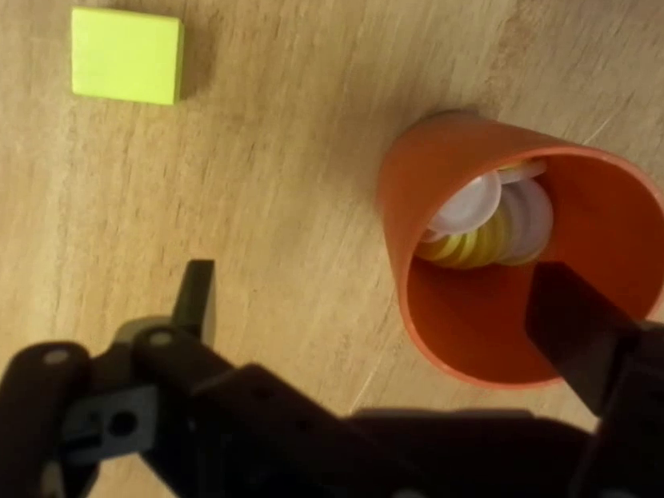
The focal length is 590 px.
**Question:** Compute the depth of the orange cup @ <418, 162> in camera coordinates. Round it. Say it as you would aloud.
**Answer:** nineteen centimetres

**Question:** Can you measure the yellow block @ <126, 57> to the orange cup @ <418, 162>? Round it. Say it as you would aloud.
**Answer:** ten centimetres

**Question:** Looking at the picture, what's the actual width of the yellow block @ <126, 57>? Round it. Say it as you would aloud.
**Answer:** four centimetres

